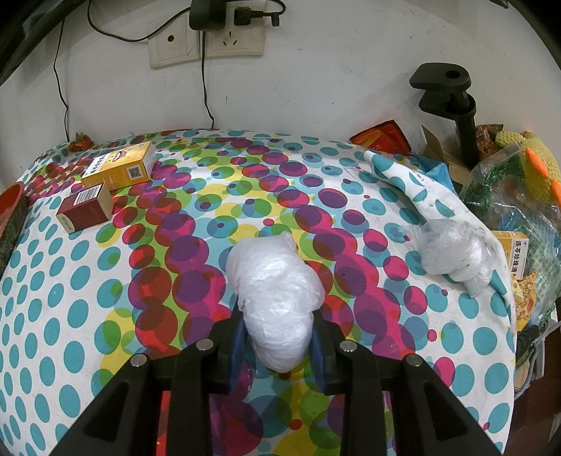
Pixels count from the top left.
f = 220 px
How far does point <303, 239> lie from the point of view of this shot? 0.166 metres
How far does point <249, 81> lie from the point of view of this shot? 0.253 metres
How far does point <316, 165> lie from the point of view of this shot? 0.245 metres
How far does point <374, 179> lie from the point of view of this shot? 0.235 metres
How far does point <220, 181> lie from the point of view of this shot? 0.214 metres
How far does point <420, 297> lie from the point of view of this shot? 0.134 metres
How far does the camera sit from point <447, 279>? 0.145 metres
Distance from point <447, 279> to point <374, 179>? 0.137 metres
